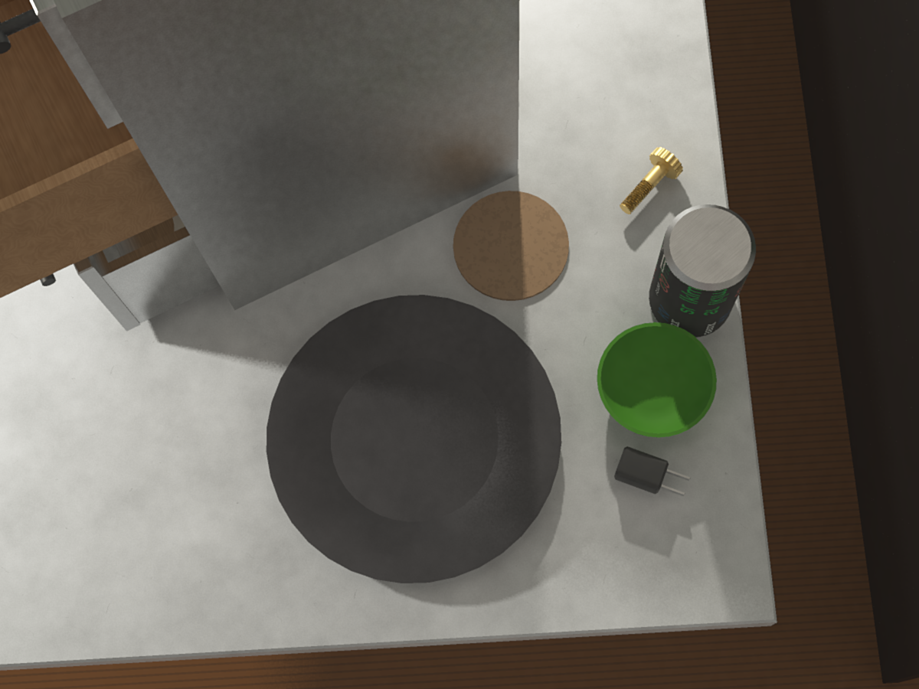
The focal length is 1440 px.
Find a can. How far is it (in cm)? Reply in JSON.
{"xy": [701, 269], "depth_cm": 102.2}
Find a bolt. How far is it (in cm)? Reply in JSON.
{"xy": [659, 170], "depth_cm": 115.5}
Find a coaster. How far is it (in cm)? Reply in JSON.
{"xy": [511, 246], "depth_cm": 115.8}
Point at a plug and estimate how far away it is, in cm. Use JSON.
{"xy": [644, 471], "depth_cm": 108.1}
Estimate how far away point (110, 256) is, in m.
1.08
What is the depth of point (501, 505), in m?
1.09
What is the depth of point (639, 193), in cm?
115.0
